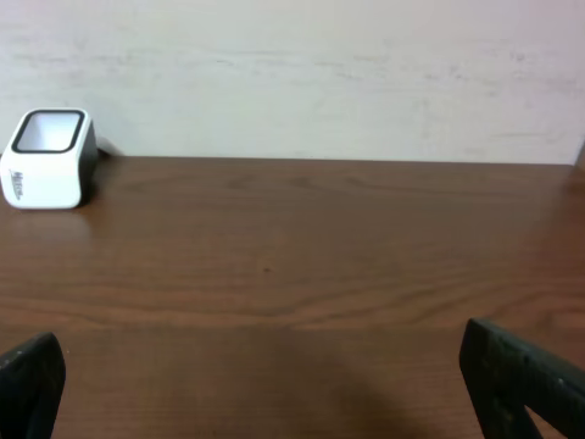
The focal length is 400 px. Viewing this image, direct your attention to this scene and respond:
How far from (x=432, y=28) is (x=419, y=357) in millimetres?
426

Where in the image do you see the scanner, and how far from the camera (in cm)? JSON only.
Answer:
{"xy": [49, 159], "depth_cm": 40.2}

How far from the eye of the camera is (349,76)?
1.803 feet

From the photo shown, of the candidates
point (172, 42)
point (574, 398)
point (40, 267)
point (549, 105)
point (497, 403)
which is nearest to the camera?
point (574, 398)

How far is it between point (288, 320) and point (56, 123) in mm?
358

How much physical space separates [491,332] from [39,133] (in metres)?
0.497

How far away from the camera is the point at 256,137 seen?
57.9 centimetres

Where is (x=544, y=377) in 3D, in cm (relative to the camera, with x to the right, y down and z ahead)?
(4.3, 2.7, 7.3)

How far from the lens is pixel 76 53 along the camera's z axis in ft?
1.595

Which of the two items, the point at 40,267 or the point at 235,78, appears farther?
the point at 235,78

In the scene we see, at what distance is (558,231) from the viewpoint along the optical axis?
0.498 metres

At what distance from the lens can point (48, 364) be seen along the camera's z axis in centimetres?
8.4

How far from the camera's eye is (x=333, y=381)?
0.285m

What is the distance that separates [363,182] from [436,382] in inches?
12.71

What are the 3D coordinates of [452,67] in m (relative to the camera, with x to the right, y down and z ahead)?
(0.218, -0.208, 0.562)

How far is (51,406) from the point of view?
0.086m

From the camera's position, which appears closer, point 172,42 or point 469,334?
point 469,334

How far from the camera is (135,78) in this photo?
513 mm
